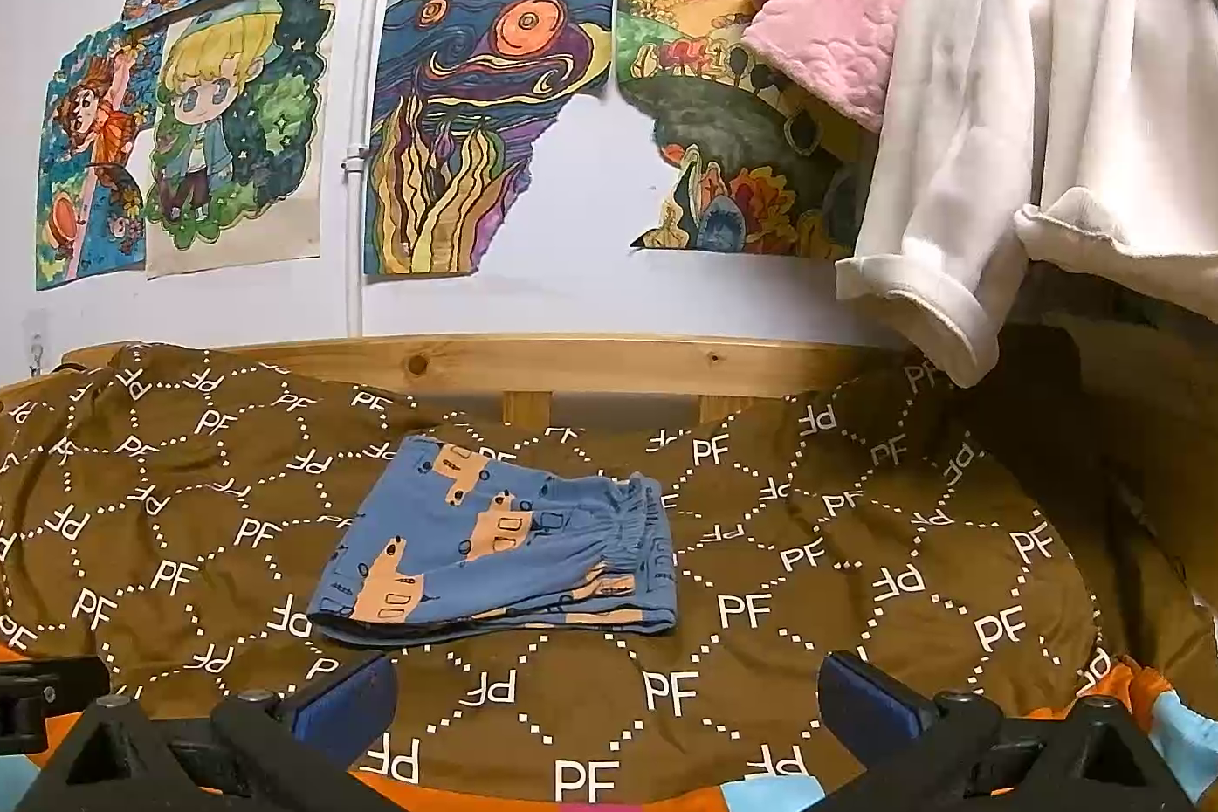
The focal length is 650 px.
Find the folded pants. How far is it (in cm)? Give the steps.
Location: (505, 556)
Opposite edges: (338, 545), (669, 528)
Size in the image = √((669 − 338)² + (545 − 528)²) = 331 px
Real size ≈ 22.4 cm
Depth = focal length × real size / size in the image = 650 × 22.4 / 331 = 44.0 cm
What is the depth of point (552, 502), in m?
0.468
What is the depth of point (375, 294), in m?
0.655
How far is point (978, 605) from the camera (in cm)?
33.9
